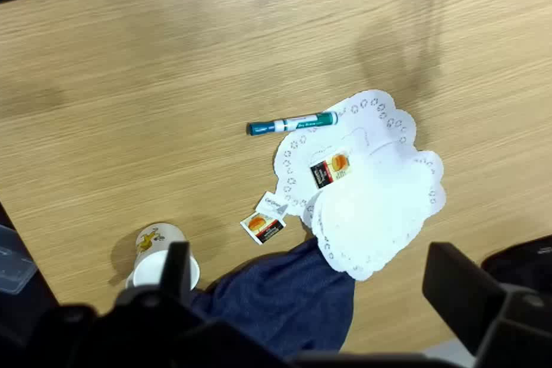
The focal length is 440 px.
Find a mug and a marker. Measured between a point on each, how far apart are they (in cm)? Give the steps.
Mug: pixel (157, 239), depth: about 61.3 cm
Marker: pixel (293, 123), depth: about 61.6 cm
Offset in the image plane: about 25.3 cm
Depth offset = 61.6 - 61.3 = 0.3 cm
Straight-line distance = sqrt(offset in the image plane^2 + depth offset^2) = sqrt(25.3^2 + 0.3^2) = 25.3 cm
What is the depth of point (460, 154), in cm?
74.0
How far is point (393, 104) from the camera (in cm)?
65.6
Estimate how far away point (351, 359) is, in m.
0.10
